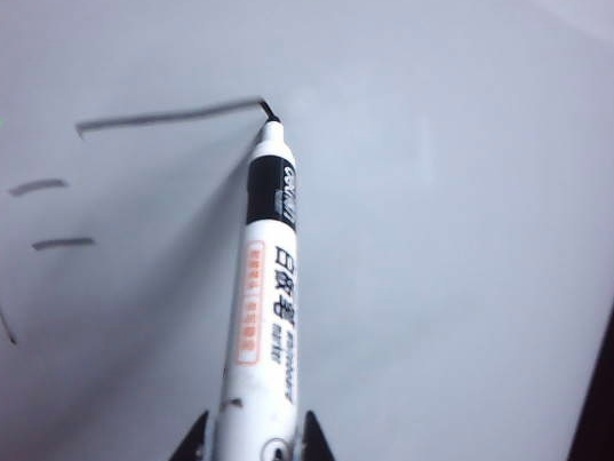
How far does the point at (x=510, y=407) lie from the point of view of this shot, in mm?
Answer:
241 mm.
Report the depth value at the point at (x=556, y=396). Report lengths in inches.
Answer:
9.2 in.
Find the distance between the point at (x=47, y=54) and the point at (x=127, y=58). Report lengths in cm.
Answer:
2.9 cm.
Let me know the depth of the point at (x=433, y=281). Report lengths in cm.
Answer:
20.8 cm.
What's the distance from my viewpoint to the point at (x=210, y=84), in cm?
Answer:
17.6 cm.
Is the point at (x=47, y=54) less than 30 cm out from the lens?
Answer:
Yes.
